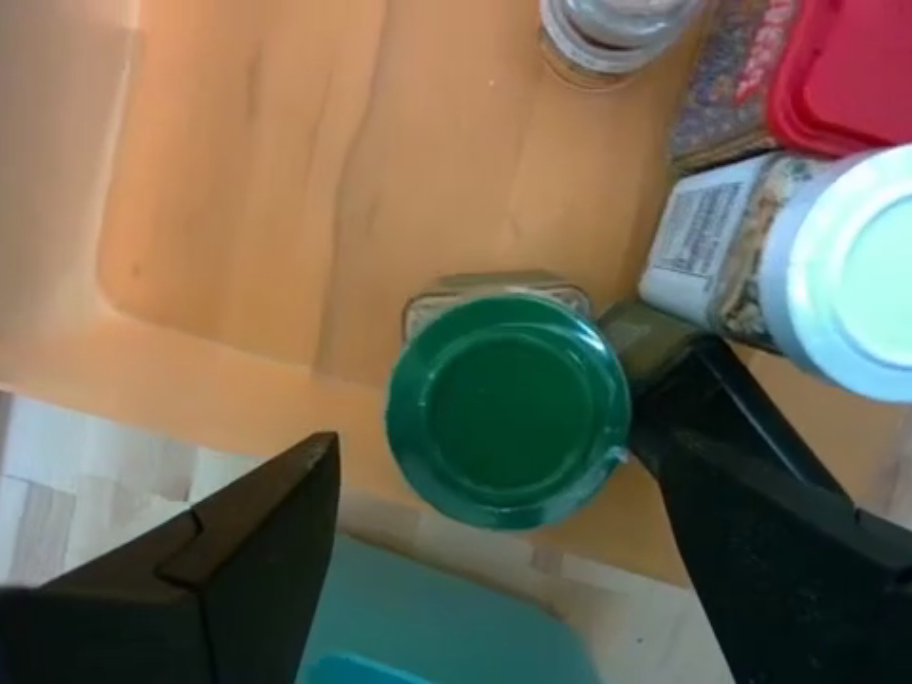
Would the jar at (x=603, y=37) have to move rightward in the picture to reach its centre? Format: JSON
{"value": "no"}
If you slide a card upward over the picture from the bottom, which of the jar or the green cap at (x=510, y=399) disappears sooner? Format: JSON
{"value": "the green cap"}
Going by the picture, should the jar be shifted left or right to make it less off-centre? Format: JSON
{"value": "left"}
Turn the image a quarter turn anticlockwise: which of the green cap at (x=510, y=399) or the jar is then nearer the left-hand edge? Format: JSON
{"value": "the jar"}
